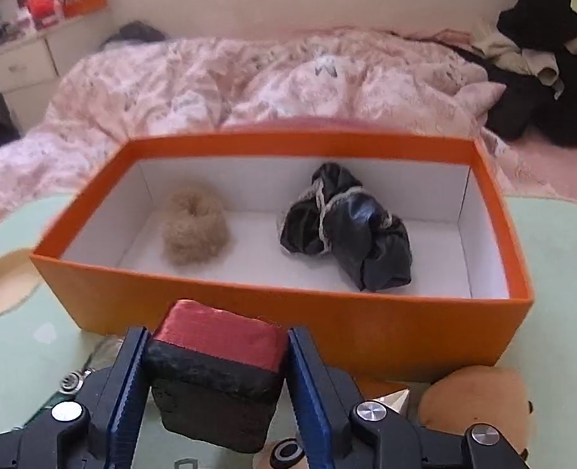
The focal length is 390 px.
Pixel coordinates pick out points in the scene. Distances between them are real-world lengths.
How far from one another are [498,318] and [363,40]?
105.2 centimetres

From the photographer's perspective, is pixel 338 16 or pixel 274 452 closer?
pixel 274 452

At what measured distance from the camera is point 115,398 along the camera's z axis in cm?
7.3

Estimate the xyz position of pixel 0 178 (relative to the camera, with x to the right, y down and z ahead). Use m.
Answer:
(-0.525, -0.107, 0.573)

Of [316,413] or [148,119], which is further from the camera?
[148,119]

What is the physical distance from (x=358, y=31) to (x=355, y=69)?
1.875 feet

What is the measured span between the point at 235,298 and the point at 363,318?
51 mm

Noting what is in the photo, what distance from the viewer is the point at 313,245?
0.780ft

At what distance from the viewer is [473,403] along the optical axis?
0.447 feet

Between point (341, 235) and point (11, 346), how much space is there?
22.3cm

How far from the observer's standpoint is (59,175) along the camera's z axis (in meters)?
0.66

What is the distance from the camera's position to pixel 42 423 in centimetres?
5.9

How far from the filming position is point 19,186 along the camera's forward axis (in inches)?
23.35

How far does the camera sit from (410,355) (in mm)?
163

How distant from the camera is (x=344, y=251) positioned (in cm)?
21.4

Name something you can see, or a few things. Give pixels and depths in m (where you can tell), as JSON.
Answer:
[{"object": "beige fluffy ring", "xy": [196, 233]}, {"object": "orange box", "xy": [282, 306], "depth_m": 0.151}]

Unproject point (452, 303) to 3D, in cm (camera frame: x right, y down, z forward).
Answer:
(6.3, 2.5, 13.7)

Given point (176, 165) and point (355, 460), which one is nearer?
point (355, 460)
